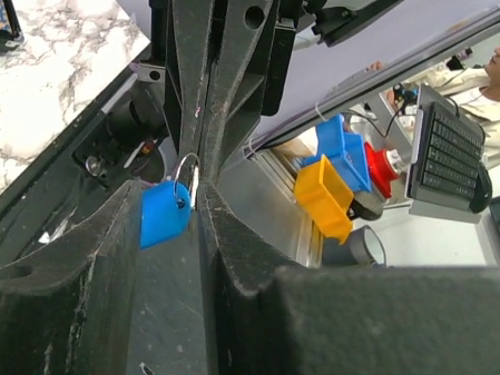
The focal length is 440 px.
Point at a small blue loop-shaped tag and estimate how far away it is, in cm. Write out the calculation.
Pixel: (166, 214)
Edges: (165, 181), (165, 240)
Apparent span = 240 - 181 = 59 px
True span ≈ 2.2 cm
Depth = focal length · true span / apparent span = 440 · 2.2 / 59 = 16.4 cm
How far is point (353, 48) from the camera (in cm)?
79.3
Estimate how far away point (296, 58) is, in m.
0.833
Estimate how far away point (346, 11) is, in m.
0.518
